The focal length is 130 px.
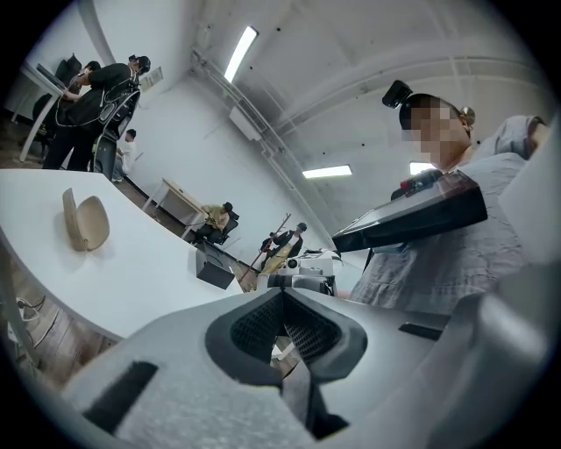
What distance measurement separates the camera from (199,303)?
0.313 metres

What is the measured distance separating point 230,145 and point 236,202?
1.489 metres

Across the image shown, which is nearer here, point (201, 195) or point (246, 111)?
point (246, 111)

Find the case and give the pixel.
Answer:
(86, 221)

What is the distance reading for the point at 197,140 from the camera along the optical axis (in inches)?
100.96

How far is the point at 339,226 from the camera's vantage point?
15.898ft

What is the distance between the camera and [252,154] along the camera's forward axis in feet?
10.735

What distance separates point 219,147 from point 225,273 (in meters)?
3.412

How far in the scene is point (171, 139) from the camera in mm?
2255

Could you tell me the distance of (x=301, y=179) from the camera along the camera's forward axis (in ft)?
12.209

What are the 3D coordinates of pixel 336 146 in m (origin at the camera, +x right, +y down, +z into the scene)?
(1.173, -1.676, 2.519)

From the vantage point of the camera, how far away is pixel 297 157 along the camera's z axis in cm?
348.3

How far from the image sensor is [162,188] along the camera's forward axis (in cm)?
235.1

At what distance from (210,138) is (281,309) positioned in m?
3.788

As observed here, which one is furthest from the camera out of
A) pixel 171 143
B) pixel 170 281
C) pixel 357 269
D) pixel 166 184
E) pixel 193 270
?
pixel 357 269

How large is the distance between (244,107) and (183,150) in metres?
1.742

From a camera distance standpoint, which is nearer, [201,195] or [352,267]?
[201,195]

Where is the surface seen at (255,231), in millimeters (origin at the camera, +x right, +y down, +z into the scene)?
(-773, 257, 3810)
